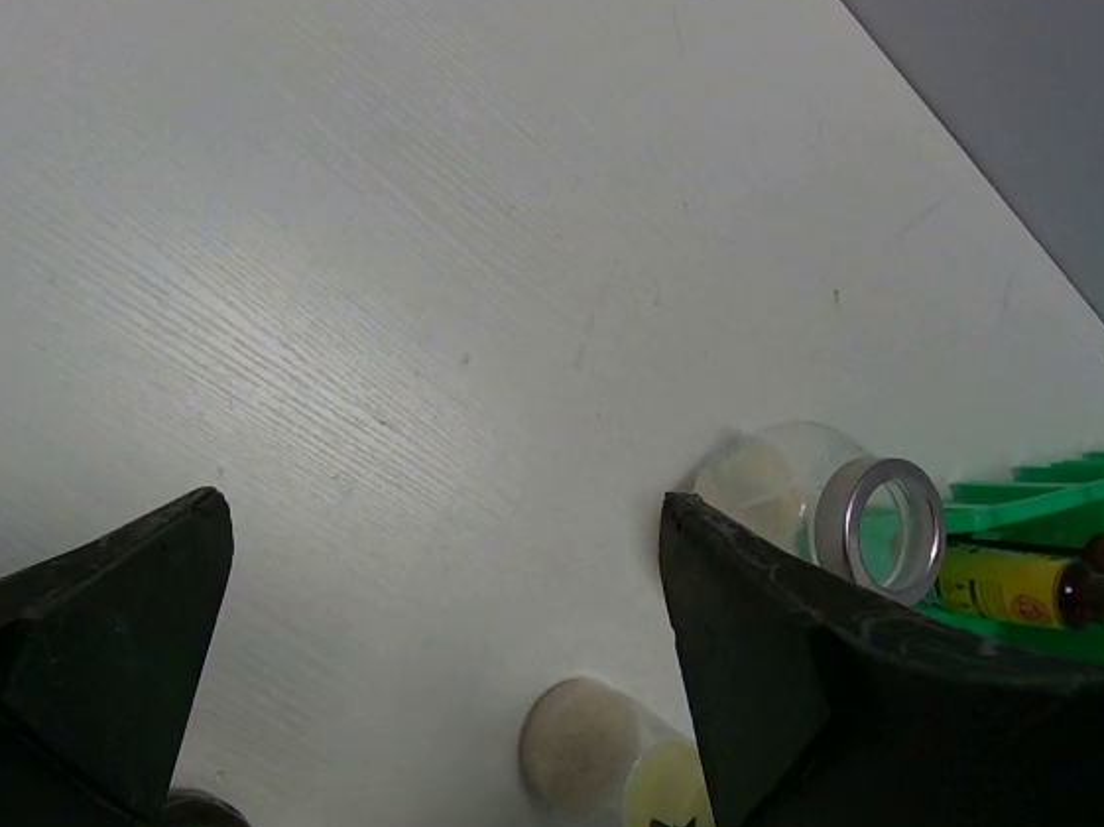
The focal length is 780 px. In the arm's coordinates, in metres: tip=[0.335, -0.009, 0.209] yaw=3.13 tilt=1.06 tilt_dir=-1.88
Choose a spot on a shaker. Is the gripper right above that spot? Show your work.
Shaker: pixel (593, 749)
Where the gripper would land: (244, 502)
Error right in the image ≈ 0.147 m
Error up in the image ≈ -0.110 m
Image right, in the arm's axes = (cos(yaw), sin(yaw)) = (cos(3.13), sin(3.13)) = (-1.000, 0.012)
Image up, in the arm's axes = (-sin(yaw), cos(yaw)) = (-0.012, -1.000)
Move = error right * image right + error up * image up = 0.147 * (-1.000, 0.012) + (-0.110) * (-0.012, -1.000) = (-0.146, 0.112) m
Target = tip + move = (0.335, -0.009) + (-0.146, 0.112) = (0.189, 0.103) m
Length of the move = sqrt((-0.146)^2 + 0.112^2) = 0.184 m
Lined up (within 0.02 m)? 0.184 >= 0.02, so no
